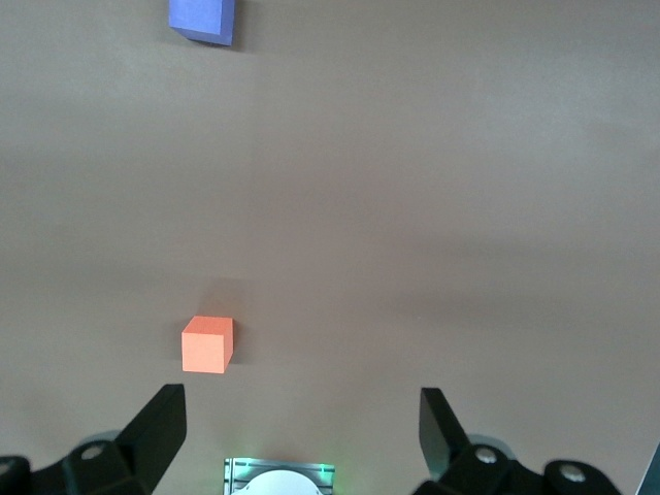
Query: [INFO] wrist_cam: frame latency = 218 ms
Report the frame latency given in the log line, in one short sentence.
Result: The frame latency is 218 ms.
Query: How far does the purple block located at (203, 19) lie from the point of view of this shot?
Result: Its depth is about 45.2 centimetres.
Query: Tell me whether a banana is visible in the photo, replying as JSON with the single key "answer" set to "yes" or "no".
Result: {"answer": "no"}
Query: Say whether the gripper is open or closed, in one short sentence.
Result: The gripper is open.
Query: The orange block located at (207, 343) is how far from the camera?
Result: I'd say 57.2 centimetres.
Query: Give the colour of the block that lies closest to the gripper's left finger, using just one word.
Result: Orange
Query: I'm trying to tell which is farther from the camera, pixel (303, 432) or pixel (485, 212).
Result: Pixel (303, 432), it's more distant.
